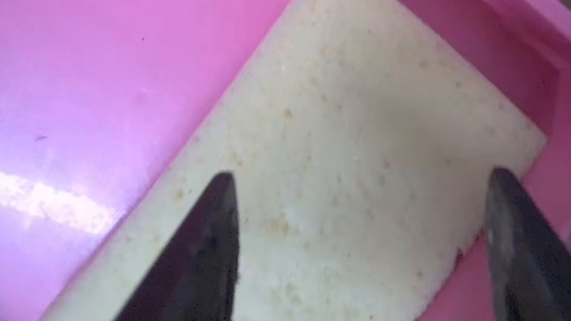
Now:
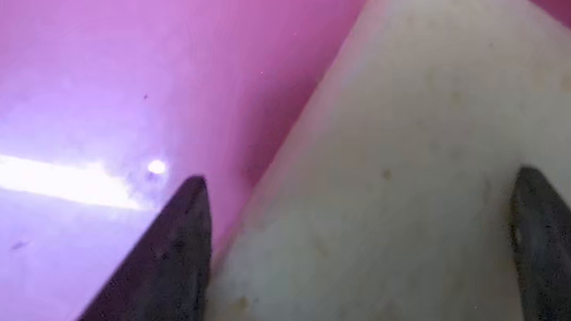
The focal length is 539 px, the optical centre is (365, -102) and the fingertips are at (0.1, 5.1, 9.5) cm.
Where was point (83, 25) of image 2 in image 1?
out of view
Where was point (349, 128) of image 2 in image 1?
[266, 78]
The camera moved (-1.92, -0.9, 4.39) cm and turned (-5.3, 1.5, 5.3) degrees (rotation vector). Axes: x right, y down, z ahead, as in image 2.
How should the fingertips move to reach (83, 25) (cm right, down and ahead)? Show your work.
Match in image 1: out of view, so can't triangulate
Depth by eye ~ 11.8 cm
Right of the camera ~ -6.2 cm
Down from the camera ~ 2.6 cm
Offset = (right, down, depth) - fingertips = (-6.2, 2.6, 11.8) - (0.1, 5.1, 9.5) = (-6.3, -2.5, 2.3) cm
Between the fingers? no
